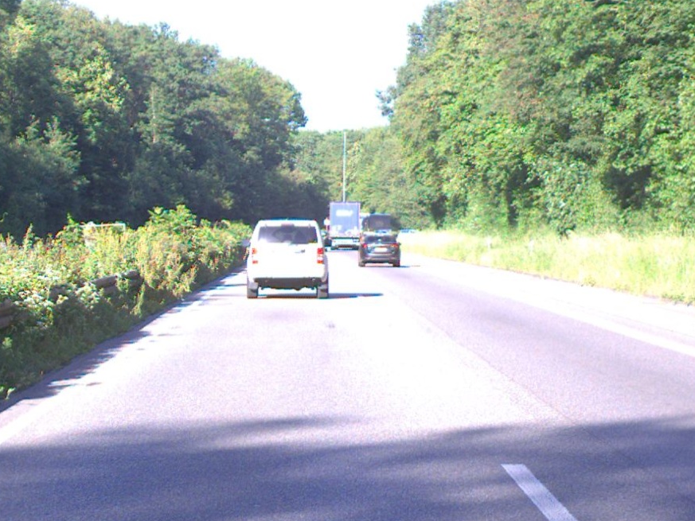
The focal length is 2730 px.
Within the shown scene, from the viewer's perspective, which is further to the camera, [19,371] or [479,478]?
[19,371]

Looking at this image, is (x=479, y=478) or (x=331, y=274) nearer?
(x=479, y=478)

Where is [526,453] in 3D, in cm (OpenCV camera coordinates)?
(124, 133, 1886)

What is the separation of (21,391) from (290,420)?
9.43ft

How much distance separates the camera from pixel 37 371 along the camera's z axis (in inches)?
1012

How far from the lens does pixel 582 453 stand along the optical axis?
1886 cm

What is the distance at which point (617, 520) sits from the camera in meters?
14.5

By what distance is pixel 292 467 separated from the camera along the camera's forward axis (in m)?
17.7

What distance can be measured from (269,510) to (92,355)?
54.1ft

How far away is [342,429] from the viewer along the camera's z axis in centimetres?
2103

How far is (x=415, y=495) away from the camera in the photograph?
15.9 meters

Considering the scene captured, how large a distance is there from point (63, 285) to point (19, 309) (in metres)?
4.28

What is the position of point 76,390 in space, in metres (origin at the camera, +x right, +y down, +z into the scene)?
(-2.56, 1.21, 25.65)

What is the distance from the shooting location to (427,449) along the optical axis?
19.2 m

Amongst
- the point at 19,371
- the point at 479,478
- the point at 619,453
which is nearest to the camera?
the point at 479,478

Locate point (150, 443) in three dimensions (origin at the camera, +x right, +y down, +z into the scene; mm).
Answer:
(-1396, 1290, 19368)

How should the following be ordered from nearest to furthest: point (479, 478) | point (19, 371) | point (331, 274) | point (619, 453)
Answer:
point (479, 478) < point (619, 453) < point (19, 371) < point (331, 274)

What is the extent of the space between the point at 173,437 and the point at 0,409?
10.3 ft

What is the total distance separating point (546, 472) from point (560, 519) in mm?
2933

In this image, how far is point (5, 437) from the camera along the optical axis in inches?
784

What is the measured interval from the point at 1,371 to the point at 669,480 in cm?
947

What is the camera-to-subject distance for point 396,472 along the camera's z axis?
1740cm
